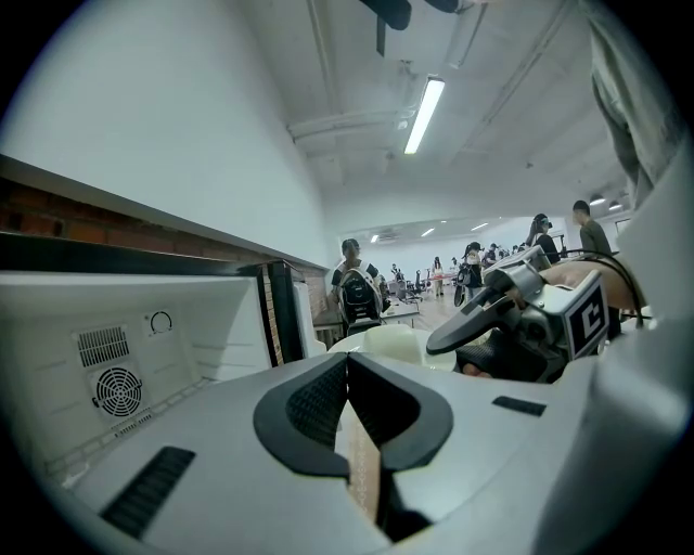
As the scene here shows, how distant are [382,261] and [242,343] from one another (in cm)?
458.4

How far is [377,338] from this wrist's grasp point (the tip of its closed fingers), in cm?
9.3

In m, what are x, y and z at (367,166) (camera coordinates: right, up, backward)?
(0.378, 2.034, -2.664)

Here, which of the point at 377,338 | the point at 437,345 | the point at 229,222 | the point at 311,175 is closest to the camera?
the point at 437,345

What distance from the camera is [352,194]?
2.919m

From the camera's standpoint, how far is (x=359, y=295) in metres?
1.419

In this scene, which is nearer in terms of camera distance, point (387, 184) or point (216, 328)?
point (216, 328)

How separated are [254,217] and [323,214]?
2.313 m

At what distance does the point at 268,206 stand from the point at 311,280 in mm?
1360

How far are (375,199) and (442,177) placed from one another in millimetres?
1566

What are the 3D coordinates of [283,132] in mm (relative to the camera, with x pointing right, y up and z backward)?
(-569, 1310, -1145)

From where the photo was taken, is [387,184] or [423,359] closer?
[423,359]

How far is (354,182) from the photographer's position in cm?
289.6

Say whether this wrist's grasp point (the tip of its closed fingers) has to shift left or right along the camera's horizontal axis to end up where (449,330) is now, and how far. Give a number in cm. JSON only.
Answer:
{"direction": "right", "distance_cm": 10.8}

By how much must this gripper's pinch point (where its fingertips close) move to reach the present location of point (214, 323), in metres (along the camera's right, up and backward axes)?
(-0.247, -0.031, -0.133)

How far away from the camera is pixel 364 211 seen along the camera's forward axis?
2945 mm

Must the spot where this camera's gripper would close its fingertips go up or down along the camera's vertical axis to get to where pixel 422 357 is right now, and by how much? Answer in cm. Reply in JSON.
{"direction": "down", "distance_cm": 3.8}

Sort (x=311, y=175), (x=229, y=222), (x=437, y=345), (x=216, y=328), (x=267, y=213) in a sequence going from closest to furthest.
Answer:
(x=437, y=345), (x=216, y=328), (x=229, y=222), (x=267, y=213), (x=311, y=175)

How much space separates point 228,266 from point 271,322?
4.69 inches

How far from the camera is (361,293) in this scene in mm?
1416

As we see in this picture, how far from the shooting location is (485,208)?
9.258 feet

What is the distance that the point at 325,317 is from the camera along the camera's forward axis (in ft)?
6.786

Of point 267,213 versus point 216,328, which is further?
point 267,213

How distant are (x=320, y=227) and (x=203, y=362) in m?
2.439

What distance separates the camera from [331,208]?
295.3cm

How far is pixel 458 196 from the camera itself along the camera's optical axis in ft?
9.283

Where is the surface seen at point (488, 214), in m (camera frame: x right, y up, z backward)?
(3.153, 1.399, -2.833)
